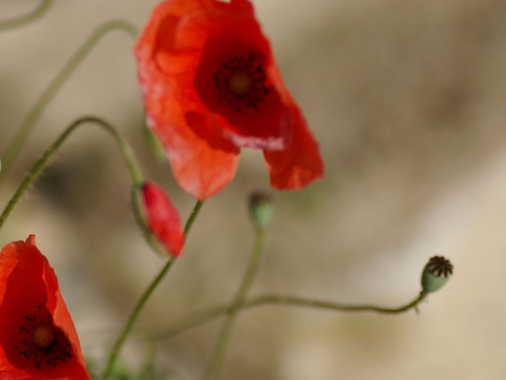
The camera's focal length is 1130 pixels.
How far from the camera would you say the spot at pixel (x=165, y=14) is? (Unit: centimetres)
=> Approx. 29.7 cm.
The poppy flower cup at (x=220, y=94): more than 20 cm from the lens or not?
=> Yes.
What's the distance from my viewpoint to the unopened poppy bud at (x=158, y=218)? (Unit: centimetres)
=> Approx. 29.7 cm.
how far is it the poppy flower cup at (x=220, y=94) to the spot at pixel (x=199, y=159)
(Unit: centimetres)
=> Approx. 3.4 cm.
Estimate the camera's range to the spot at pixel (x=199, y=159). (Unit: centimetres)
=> Approx. 29.7 cm.
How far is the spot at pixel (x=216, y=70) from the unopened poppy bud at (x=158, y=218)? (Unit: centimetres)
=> Approx. 5.4 cm.
